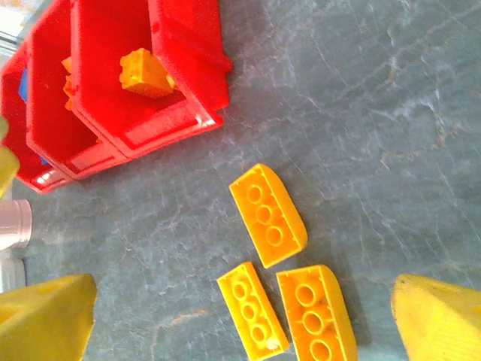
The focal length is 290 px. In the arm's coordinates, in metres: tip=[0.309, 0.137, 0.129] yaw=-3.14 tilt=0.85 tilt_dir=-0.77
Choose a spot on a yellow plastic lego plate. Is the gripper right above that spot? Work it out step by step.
Yellow plastic lego plate: at (318, 317)
Where the gripper would land: (360, 249)
Error right in the picture ≈ -0.021 m
Error up in the picture ≈ -0.041 m
Picture right, in the arm's axes = (cos(yaw), sin(yaw)) = (cos(-3.14), sin(-3.14)) = (-1.000, -0.002)
Picture up, in the arm's axes = (-sin(yaw), cos(yaw)) = (0.002, -1.000)
Move = error right * picture right + error up * picture up = -0.021 * (-1.000, -0.002) + (-0.041) * (0.002, -1.000) = (0.021, 0.041) m
Target = tip + move = (0.309, 0.137) + (0.021, 0.041) = (0.330, 0.178) m
Distance to move = sqrt(0.021^2 + 0.041^2) = 0.046 m
Lined up (within 0.02 m)? 0.046 >= 0.02, so no
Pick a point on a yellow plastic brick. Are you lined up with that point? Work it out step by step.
Yellow plastic brick: at (273, 221)
Where the gripper would land: (360, 249)
Error right in the picture ≈ -0.050 m
Error up in the picture ≈ 0.016 m
Picture right, in the arm's axes = (cos(yaw), sin(yaw)) = (cos(-3.14), sin(-3.14)) = (-1.000, -0.002)
Picture up, in the arm's axes = (-sin(yaw), cos(yaw)) = (0.002, -1.000)
Move = error right * picture right + error up * picture up = -0.050 * (-1.000, -0.002) + 0.016 * (0.002, -1.000) = (0.050, -0.016) m
Target = tip + move = (0.309, 0.137) + (0.050, -0.016) = (0.359, 0.121) m
Distance to move = sqrt(0.050^2 + (-0.016)^2) = 0.052 m
Lined up (within 0.02 m)? 0.052 >= 0.02, so no
